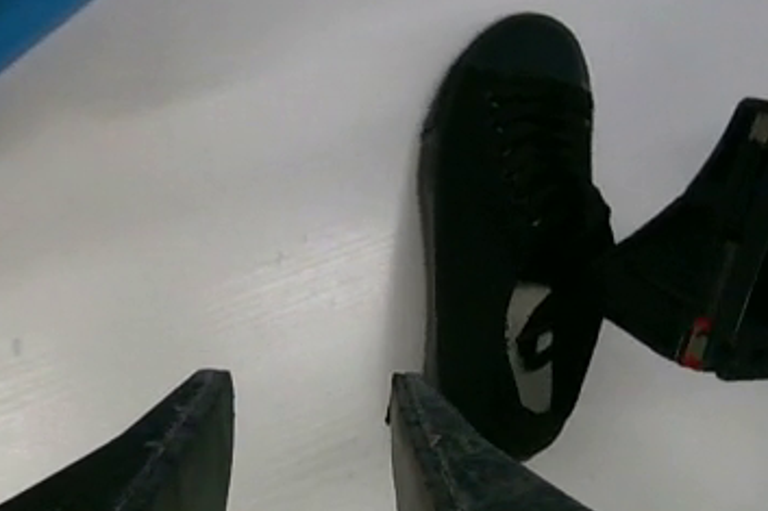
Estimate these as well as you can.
Question: The gripper must shift which way to line up with the black shoe at (514, 212), left or right?
Answer: right

Question: Along the approach direction, how far must the gripper still advance to reach the black shoe at (514, 212)? No need to be exact.
Answer: 0.21 m

